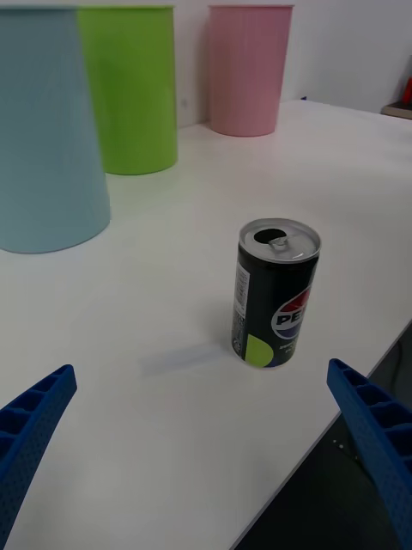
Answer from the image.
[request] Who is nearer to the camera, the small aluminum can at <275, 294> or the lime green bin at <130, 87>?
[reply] The small aluminum can.
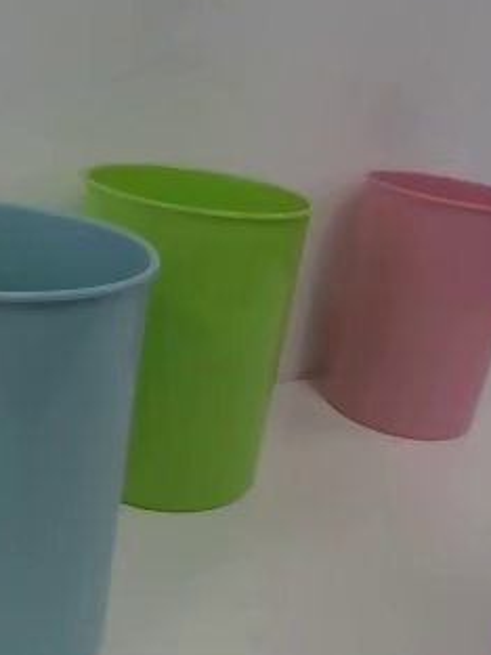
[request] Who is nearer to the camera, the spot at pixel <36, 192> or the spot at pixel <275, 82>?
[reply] The spot at pixel <36, 192>.
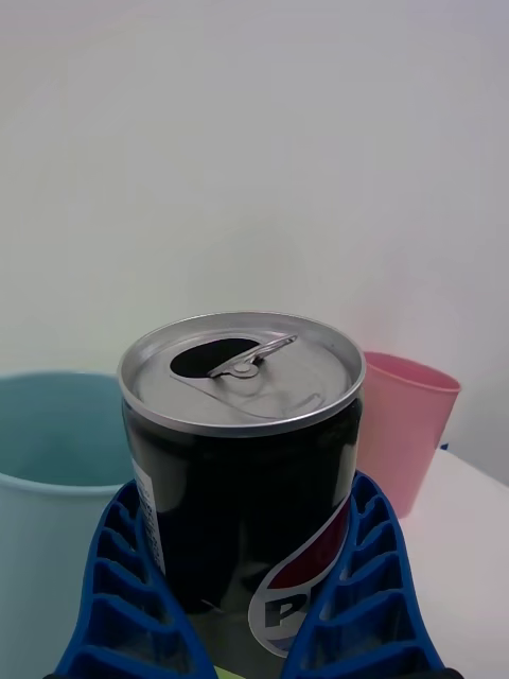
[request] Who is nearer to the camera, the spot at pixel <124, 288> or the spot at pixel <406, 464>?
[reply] The spot at pixel <124, 288>.
